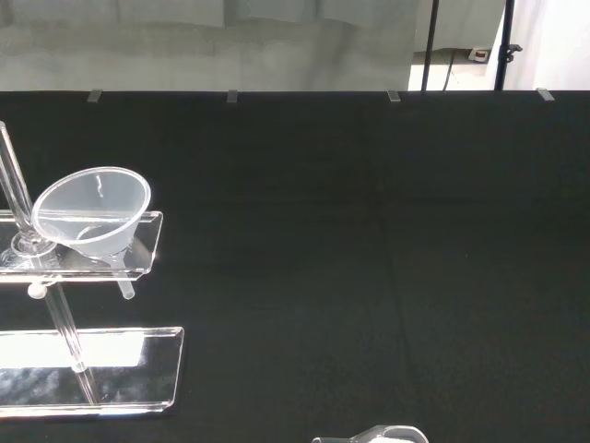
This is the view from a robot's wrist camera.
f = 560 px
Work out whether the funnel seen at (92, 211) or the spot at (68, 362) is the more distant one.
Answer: The spot at (68, 362) is further away.
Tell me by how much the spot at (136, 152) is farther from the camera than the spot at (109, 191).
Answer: 40.7 centimetres behind.
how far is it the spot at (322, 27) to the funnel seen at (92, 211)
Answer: Around 71.1 centimetres, point to point.
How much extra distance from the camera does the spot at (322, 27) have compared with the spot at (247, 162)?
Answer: By about 18.7 centimetres.
